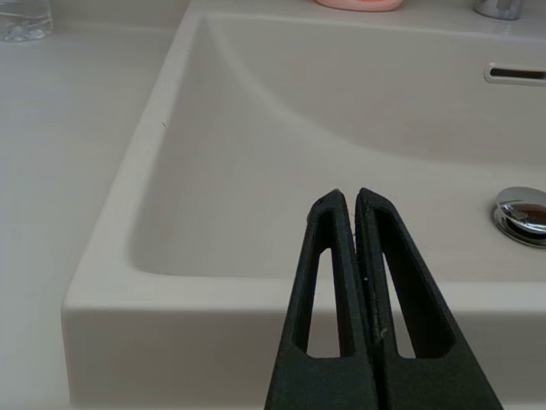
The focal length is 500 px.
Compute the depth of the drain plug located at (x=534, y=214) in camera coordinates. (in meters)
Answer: Looks like 0.416 m.
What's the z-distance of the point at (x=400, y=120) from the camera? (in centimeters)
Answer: Maybe 47.9 cm.
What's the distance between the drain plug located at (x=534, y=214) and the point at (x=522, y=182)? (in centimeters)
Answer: I'd say 7.2 cm.
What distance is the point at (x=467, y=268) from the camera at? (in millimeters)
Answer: 375 mm, roughly.
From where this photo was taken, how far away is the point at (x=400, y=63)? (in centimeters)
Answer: 46.0 cm or so.
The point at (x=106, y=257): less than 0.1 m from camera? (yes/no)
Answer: no
